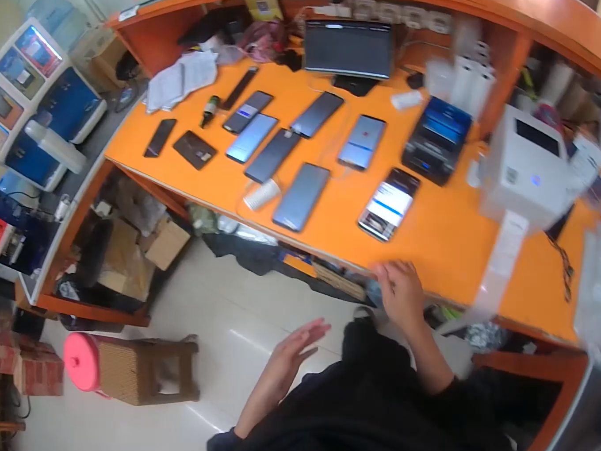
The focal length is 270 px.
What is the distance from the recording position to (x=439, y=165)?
53.0 cm

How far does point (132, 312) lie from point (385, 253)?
56.48 inches

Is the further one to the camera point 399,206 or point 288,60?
point 288,60

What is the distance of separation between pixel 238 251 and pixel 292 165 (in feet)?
2.587

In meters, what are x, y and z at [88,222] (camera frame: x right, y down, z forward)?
(-1.128, 0.000, 1.140)

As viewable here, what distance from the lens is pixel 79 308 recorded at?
107.2cm

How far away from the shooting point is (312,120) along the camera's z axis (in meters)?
0.682

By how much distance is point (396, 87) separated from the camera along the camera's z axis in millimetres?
676

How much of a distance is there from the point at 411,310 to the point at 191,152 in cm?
70.2

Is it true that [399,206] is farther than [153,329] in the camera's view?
No

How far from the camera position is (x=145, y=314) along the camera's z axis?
1.402 meters

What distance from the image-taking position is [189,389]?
115.7cm

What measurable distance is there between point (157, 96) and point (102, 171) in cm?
39.4

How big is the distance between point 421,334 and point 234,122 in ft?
2.355

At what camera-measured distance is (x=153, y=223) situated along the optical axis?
1323 mm

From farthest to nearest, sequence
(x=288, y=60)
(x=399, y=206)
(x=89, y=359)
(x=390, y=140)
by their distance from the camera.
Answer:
(x=89, y=359) → (x=288, y=60) → (x=390, y=140) → (x=399, y=206)

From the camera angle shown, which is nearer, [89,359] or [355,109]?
[355,109]

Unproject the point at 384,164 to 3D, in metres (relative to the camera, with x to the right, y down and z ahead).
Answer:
(0.196, -0.139, 0.602)

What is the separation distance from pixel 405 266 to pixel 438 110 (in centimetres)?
36.3

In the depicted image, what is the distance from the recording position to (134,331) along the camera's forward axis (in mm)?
1420

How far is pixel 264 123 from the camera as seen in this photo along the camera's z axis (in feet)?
2.357

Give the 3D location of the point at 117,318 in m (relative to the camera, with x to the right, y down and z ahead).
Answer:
(-1.016, 0.547, 1.225)

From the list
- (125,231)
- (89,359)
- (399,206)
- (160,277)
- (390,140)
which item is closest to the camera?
(399,206)
